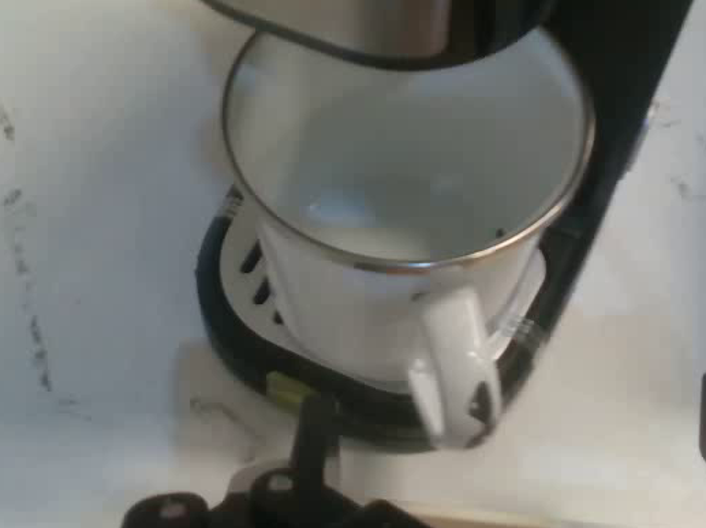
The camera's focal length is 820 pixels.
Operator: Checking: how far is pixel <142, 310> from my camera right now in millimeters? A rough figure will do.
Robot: Approx. 277 mm
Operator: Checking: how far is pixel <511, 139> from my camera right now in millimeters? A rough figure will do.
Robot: Approx. 212 mm
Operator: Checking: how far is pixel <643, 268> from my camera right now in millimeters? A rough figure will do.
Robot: Approx. 287 mm
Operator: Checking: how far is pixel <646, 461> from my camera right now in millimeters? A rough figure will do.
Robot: Approx. 253 mm
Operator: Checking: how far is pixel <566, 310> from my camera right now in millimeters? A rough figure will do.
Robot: Approx. 279 mm
